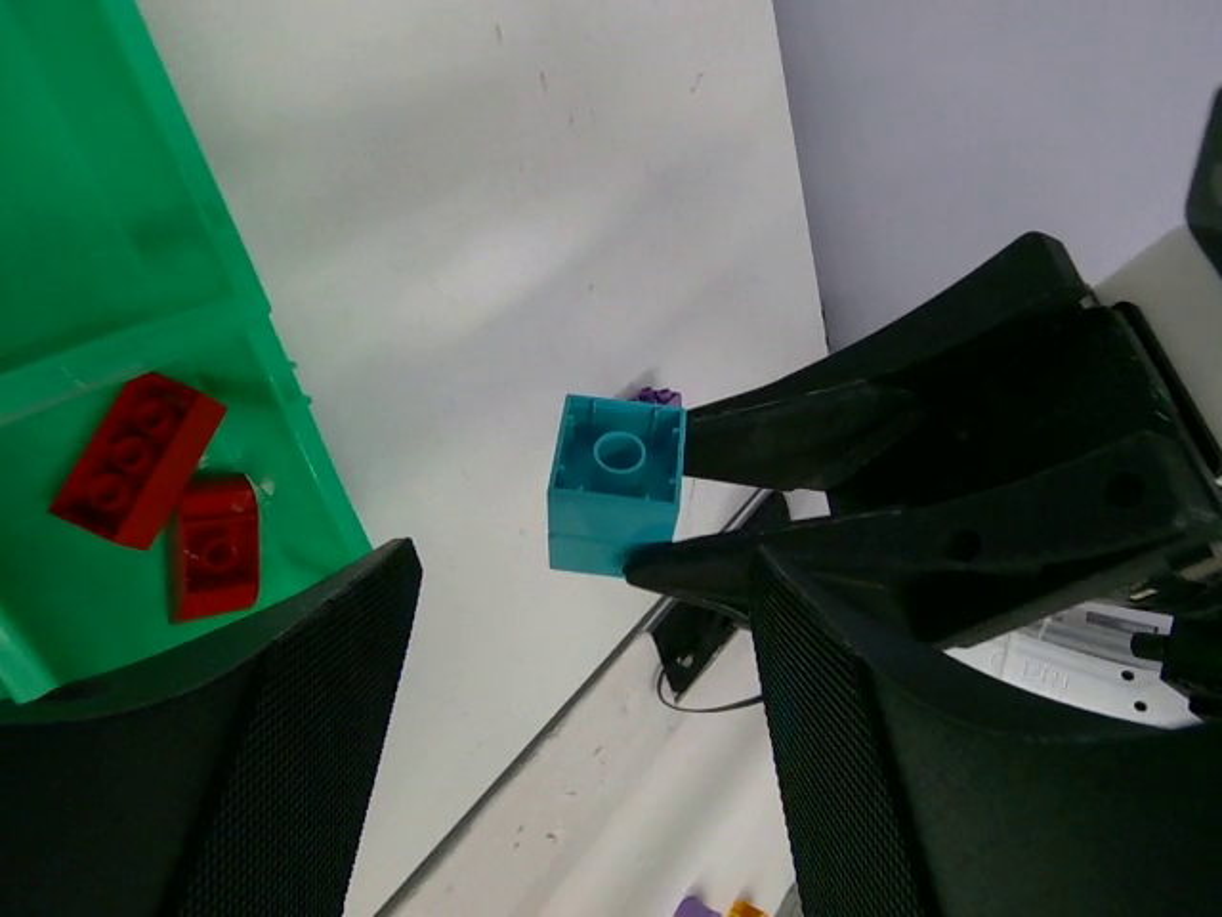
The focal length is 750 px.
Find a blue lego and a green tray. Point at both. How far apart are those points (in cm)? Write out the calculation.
Blue lego: at (617, 469), depth ≈ 19.0 cm
Green tray: at (128, 277), depth ≈ 28.7 cm
Difference across the image ≈ 20.2 cm
Depth difference = 28.7 - 19.0 = 9.7 cm
Total distance = √(difference across the image² + depth difference²) = √(20.2² + 9.7²) = 22.4 cm
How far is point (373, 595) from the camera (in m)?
0.125
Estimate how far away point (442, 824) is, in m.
0.456
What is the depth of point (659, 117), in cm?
50.7
